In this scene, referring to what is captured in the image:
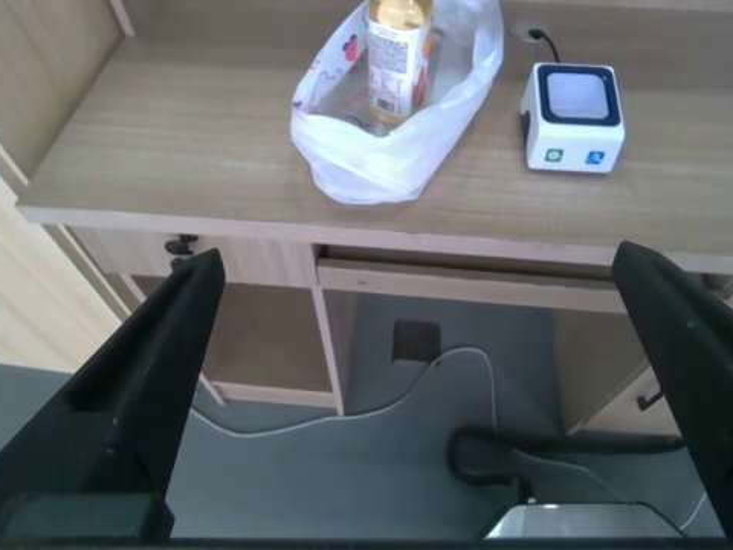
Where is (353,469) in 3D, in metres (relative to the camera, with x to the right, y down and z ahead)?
(-0.028, 0.404, 1.049)

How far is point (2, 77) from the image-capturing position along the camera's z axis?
53.6 centimetres

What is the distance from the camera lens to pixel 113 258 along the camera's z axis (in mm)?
624

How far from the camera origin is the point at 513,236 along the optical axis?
20.00 inches

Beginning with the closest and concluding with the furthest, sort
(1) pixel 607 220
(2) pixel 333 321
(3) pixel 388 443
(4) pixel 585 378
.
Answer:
(1) pixel 607 220 < (2) pixel 333 321 < (4) pixel 585 378 < (3) pixel 388 443

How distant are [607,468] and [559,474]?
0.10m

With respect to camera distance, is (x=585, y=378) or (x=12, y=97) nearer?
(x=12, y=97)

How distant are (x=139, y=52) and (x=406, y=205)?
44.7 centimetres

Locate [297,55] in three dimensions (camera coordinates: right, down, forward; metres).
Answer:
(-0.094, -0.293, 0.687)

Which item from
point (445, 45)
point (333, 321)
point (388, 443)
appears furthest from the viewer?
point (388, 443)

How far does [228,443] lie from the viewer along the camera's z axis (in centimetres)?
108.3

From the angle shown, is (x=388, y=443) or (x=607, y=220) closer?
(x=607, y=220)

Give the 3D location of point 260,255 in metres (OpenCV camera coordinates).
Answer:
(-0.123, -0.021, 0.587)

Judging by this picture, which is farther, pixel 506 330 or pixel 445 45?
pixel 506 330

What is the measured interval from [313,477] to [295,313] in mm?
343

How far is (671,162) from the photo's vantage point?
22.31 inches

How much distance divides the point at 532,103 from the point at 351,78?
7.92 inches

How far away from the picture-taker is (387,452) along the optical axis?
1.07m

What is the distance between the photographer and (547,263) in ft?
1.93

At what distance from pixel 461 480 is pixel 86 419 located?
1.06m

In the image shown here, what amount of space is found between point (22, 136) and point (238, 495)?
76.6cm

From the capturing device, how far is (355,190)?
500mm

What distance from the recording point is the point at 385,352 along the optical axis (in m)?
1.19
